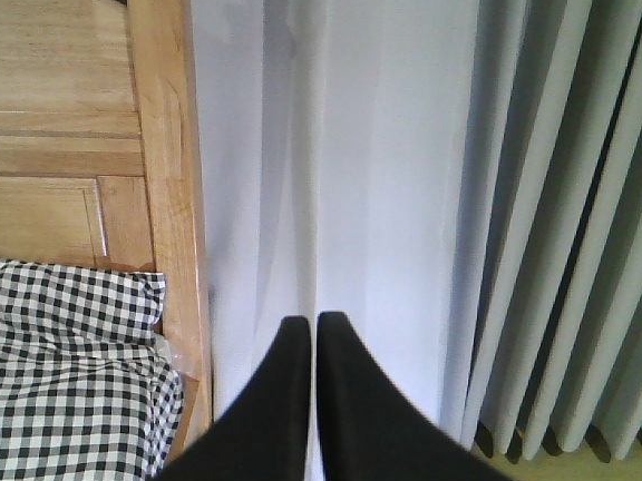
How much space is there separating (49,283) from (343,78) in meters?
0.495

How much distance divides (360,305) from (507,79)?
1.423 ft

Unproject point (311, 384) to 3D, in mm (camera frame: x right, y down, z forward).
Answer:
(-2, 24, 93)

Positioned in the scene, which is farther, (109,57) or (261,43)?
(261,43)

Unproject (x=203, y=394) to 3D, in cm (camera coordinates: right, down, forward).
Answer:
(-18.8, 24.6, 89.4)

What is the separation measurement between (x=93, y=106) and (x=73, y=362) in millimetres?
322

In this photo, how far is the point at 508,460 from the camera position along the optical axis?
1296mm

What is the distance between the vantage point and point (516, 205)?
932 mm

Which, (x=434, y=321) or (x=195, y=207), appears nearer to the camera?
(x=195, y=207)

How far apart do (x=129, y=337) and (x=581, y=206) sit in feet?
2.501

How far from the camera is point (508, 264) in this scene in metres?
0.991

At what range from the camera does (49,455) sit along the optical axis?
1.942ft

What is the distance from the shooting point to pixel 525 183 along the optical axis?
91.3cm

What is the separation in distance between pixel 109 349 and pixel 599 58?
0.834 metres

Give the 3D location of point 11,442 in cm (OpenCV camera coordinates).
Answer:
(-32.8, 21.4, 59.6)

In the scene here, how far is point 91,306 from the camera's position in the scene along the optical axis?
76.2 cm

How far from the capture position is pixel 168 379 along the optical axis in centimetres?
77.7

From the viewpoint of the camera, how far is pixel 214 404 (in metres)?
0.963

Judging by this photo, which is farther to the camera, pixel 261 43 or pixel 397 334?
pixel 397 334

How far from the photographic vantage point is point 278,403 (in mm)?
84

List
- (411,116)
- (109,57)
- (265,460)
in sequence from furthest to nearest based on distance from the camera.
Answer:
(411,116), (109,57), (265,460)

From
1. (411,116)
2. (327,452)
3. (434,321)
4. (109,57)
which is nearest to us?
(327,452)
